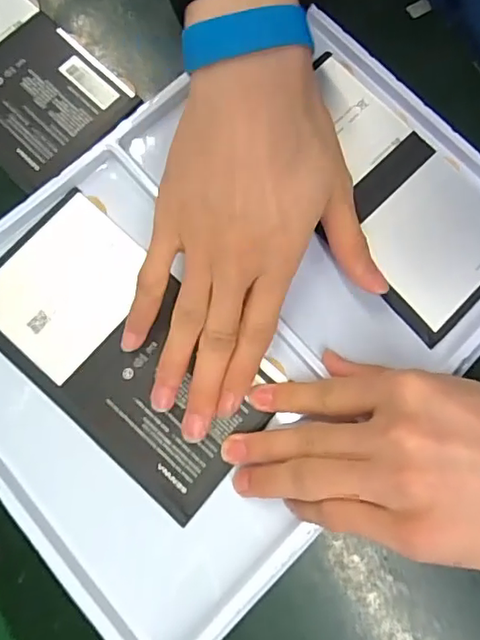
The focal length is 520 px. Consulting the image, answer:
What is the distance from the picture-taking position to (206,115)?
0.726ft

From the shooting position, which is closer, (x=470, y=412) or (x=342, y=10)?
(x=470, y=412)

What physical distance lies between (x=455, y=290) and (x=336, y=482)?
0.241m

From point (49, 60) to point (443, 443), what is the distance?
31.6cm

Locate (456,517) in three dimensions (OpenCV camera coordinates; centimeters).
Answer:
(8.8, 7.6, 22.6)

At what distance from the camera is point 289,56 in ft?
0.687

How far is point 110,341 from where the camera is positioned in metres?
0.305

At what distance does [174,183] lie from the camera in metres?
0.253

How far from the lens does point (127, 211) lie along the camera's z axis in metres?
0.309

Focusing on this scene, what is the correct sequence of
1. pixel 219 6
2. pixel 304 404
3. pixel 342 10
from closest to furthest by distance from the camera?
pixel 219 6 → pixel 304 404 → pixel 342 10

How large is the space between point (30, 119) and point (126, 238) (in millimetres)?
101

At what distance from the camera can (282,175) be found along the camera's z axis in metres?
0.237

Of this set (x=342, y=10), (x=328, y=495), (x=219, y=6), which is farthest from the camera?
(x=342, y=10)

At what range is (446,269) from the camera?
42.5 centimetres

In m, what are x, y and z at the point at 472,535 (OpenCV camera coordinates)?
(0.095, 0.083, 0.227)

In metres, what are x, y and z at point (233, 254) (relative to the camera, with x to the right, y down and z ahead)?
(-0.003, -0.034, 0.255)

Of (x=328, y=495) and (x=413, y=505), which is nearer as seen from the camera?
(x=413, y=505)

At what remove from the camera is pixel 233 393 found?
29.5cm

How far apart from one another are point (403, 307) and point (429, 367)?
3.5 centimetres

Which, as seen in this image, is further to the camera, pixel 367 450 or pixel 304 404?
pixel 304 404

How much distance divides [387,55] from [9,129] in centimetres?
27.9

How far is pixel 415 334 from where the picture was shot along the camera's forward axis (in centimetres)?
30.2

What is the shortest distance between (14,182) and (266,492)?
0.226 metres
